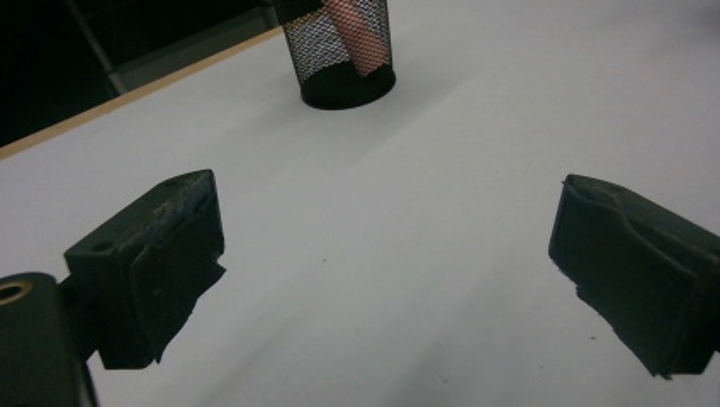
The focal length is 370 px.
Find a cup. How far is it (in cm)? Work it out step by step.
Location: (340, 51)
Edge pixels: (291, 57), (389, 46)
Size in pixels = √((389 - 291)² + (57 - 46)²) = 99 px
True size ≈ 7.7 cm
Depth = focal length × true size / size in pixels = 370 × 7.7 / 99 = 28.8 cm
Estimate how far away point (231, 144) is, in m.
0.283
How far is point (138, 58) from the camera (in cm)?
150.4
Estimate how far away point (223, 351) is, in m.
0.153
